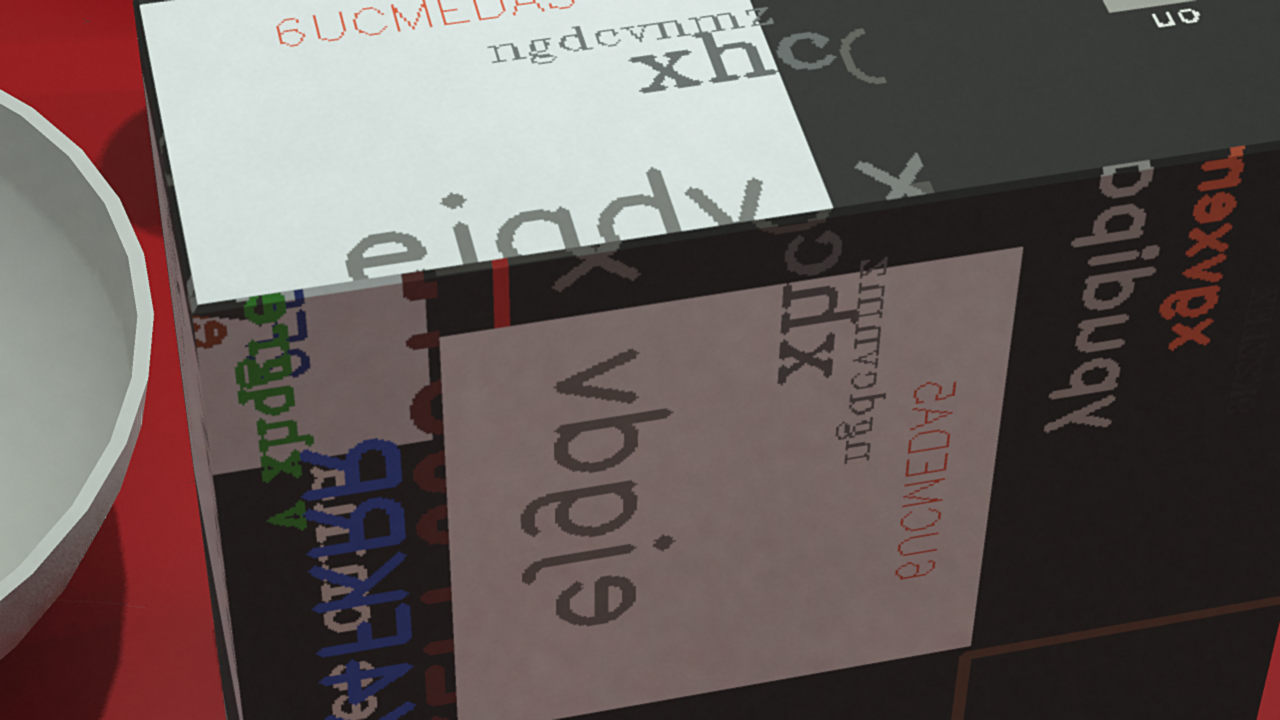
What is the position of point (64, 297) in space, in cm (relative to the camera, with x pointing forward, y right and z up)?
(63.5, -11.4, 1.2)

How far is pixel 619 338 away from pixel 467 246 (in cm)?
2.5

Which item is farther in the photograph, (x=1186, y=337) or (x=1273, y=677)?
(x=1273, y=677)

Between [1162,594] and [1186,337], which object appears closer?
[1186,337]

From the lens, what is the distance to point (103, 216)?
618 mm

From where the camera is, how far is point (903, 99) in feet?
1.351

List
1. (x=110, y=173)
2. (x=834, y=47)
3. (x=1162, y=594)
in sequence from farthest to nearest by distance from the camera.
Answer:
(x=110, y=173) → (x=1162, y=594) → (x=834, y=47)

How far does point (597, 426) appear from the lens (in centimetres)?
41.4

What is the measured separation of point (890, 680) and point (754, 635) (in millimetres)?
26

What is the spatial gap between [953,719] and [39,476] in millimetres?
221

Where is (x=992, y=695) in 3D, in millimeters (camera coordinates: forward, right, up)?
(476, 52, -50)

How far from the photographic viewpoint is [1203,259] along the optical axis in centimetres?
41.8

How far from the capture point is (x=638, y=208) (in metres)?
0.397

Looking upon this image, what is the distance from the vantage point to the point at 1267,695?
0.613 meters

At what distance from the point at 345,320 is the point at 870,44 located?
3.17 inches

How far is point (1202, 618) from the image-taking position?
474mm

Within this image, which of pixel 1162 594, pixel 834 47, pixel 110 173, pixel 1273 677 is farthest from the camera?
pixel 110 173

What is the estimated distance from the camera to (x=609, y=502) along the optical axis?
1.396ft

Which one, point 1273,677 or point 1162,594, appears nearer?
point 1162,594

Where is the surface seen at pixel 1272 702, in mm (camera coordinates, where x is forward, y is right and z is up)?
(612, 120, -65)

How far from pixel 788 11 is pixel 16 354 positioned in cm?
26.6

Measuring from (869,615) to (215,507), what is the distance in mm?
98

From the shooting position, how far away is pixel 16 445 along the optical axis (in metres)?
0.634
